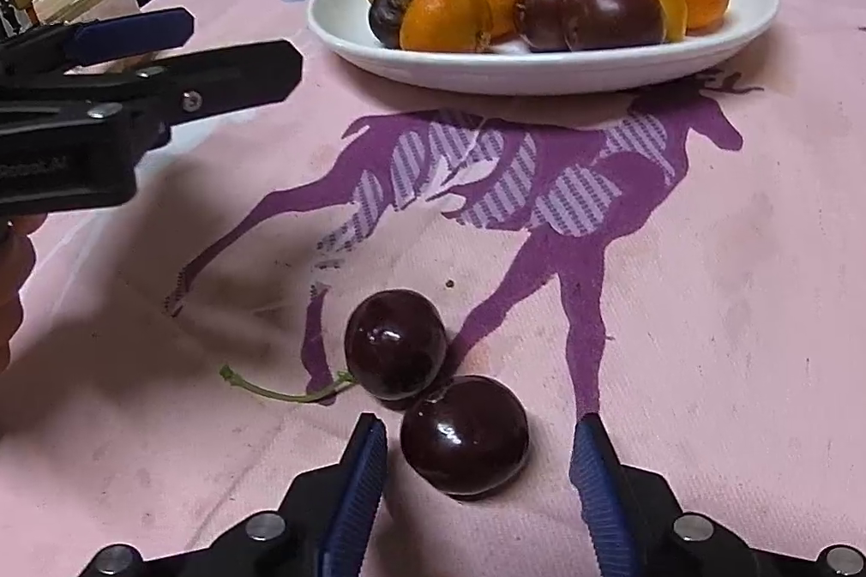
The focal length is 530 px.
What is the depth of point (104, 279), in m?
0.190
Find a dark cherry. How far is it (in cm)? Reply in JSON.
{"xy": [609, 9], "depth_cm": 16.8}
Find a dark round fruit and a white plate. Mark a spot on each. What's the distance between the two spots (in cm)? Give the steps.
Dark round fruit: at (466, 435), depth ≈ 11.0 cm
White plate: at (338, 14), depth ≈ 25.7 cm
Gap across the image ≈ 20.1 cm
Depth gap = 25.7 − 11.0 = 14.7 cm
Total distance = √(gap across the image² + depth gap²) = √(20.1² + 14.7²) = 24.9 cm
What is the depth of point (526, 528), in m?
0.113
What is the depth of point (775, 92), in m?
0.197
